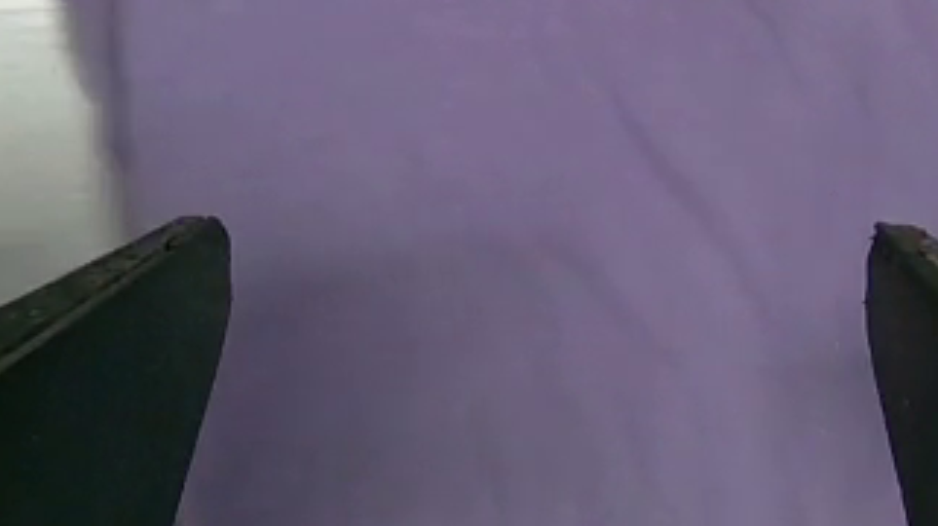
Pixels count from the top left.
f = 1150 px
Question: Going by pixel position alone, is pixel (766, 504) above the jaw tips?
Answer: no

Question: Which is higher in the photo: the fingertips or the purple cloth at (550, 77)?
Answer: the purple cloth at (550, 77)

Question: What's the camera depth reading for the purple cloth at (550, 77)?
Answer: 309 mm

